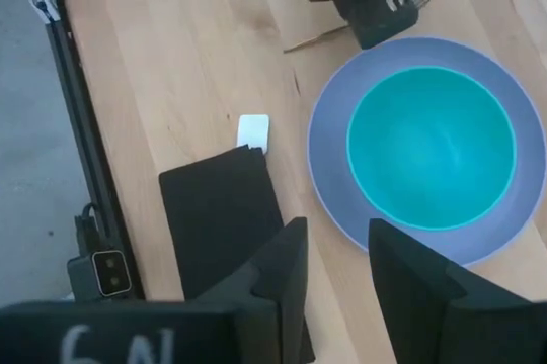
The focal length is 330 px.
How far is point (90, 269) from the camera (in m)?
0.298
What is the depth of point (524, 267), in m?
0.356
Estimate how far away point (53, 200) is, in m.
1.165
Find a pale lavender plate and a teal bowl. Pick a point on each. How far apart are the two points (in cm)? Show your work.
Pale lavender plate: at (467, 244), depth ≈ 34.5 cm
Teal bowl: at (431, 140), depth ≈ 35.9 cm
Gap in the image plane ≈ 11.7 cm
Depth gap = 35.9 - 34.5 = 1.4 cm
Distance = √(gap in the image plane² + depth gap²) = √(11.7² + 1.4²) = 11.8 cm
